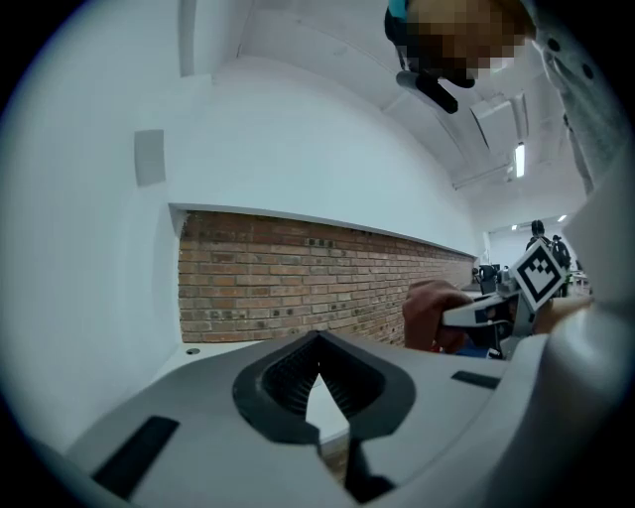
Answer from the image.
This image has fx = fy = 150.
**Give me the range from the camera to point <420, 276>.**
146.5 centimeters

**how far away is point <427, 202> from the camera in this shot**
149.6 centimeters

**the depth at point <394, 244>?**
131.8 centimeters

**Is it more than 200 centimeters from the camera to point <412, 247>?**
nope

